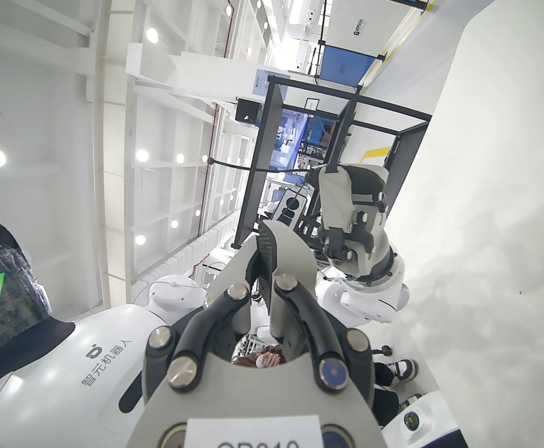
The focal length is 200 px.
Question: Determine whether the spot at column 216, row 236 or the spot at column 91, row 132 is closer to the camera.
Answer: the spot at column 91, row 132

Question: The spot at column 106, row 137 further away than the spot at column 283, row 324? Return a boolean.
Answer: true

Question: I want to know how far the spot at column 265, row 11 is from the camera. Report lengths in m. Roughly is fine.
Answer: 4.1 meters

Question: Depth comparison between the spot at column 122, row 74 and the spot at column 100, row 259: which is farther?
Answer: the spot at column 100, row 259

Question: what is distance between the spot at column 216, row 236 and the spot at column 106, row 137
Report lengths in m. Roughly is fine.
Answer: 3.1 meters

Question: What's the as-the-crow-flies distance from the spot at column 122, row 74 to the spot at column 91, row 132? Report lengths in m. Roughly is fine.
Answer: 0.8 meters

